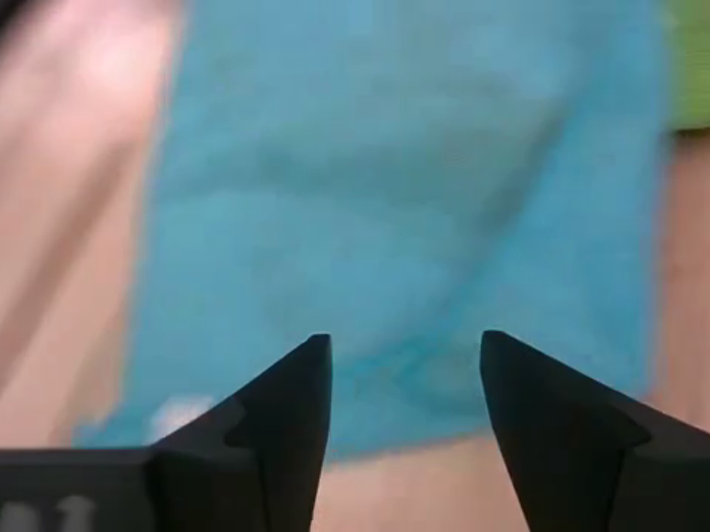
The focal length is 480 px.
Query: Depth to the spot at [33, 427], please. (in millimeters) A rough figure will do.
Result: Approx. 235 mm.
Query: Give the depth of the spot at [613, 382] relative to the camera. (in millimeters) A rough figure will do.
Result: Approx. 172 mm.
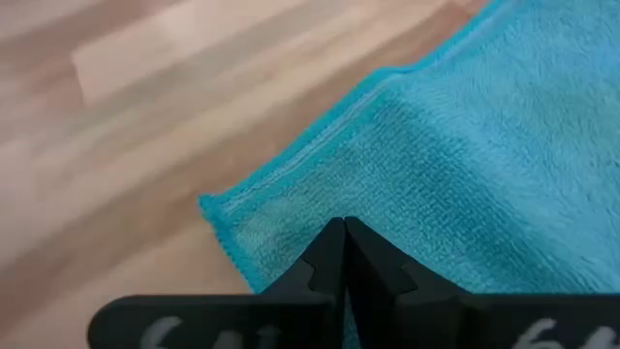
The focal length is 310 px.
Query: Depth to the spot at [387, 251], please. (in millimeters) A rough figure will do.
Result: Approx. 78 mm.
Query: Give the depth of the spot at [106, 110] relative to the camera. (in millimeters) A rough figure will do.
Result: Approx. 139 mm.
